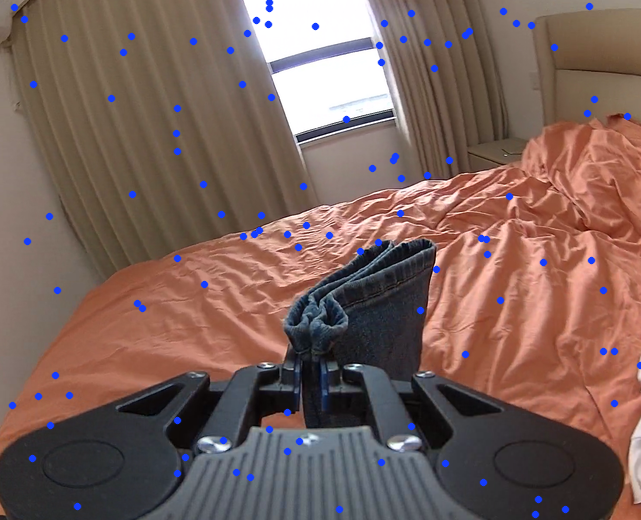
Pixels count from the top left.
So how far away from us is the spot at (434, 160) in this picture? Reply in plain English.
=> Depth: 1.59 metres.
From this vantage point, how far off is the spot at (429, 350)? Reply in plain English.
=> It's roughly 0.44 metres from the lens.
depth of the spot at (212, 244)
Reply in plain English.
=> That's 1.09 metres.
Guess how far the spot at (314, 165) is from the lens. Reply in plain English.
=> It's about 1.69 metres away.
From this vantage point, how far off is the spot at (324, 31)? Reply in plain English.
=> 1.45 metres, roughly.
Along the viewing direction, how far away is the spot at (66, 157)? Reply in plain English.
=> 1.35 metres, roughly.
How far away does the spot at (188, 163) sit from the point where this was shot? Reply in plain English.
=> That's 1.46 metres.
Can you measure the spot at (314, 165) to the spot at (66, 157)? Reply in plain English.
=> ~1.46 metres
